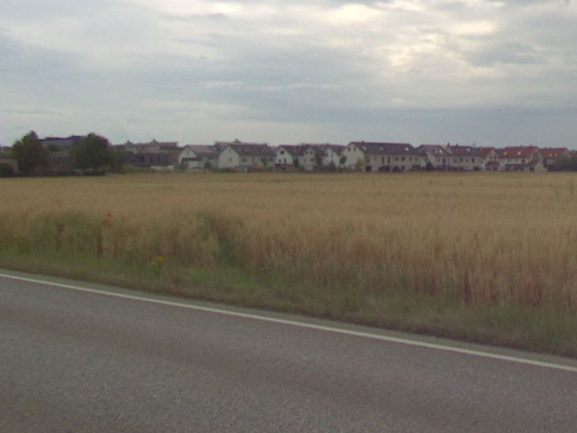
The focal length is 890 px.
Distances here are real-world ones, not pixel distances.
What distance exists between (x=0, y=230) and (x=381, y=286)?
10686 millimetres

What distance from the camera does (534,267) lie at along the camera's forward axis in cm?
947

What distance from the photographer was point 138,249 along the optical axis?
1507cm

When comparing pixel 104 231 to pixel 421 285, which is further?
pixel 104 231

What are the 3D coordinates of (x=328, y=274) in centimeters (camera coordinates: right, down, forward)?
(52, 70, 1114)

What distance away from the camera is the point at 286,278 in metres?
11.7

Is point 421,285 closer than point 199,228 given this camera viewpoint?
Yes

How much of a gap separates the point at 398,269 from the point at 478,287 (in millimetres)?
1097

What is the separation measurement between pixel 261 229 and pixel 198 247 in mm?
968

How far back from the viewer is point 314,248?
39.4 ft

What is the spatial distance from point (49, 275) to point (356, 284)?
208 inches

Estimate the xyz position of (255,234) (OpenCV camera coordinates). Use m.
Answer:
(-0.45, 0.25, 13.43)

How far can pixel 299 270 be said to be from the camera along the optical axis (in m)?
12.0

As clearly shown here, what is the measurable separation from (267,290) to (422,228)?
97.1 inches

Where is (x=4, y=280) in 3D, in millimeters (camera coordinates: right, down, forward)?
(-4054, 876, 13994)

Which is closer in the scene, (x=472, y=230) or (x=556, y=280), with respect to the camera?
(x=556, y=280)

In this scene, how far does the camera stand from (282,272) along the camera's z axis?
11802 mm

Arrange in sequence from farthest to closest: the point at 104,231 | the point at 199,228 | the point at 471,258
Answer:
the point at 104,231 → the point at 199,228 → the point at 471,258

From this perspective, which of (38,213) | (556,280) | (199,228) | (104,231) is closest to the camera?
(556,280)

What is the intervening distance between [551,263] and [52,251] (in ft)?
31.8

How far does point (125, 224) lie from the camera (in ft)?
54.1

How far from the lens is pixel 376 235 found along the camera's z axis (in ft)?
38.3

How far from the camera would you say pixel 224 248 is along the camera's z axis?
553 inches
